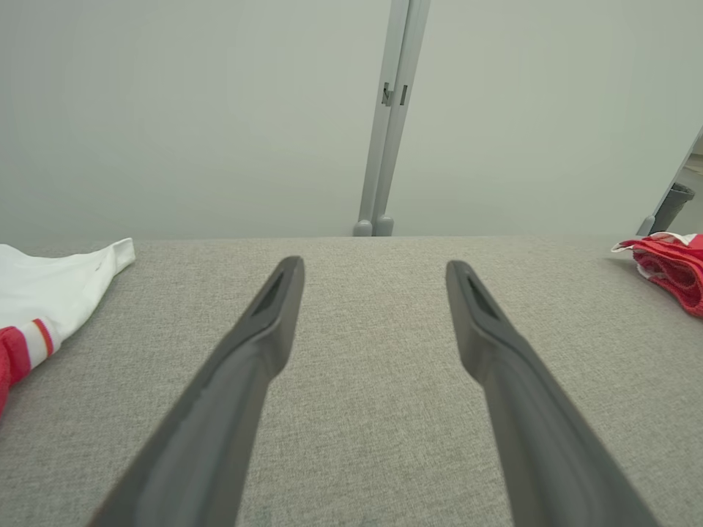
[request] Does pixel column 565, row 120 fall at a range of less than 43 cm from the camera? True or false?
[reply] False
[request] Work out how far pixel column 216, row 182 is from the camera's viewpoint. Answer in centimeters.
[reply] Around 57.9 cm
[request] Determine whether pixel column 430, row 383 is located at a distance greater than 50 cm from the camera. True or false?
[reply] False
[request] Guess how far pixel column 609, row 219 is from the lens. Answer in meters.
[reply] Around 0.967 m
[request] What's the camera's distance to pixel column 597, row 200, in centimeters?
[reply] Around 90.8 cm
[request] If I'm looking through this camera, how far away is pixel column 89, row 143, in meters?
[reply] Around 0.494 m
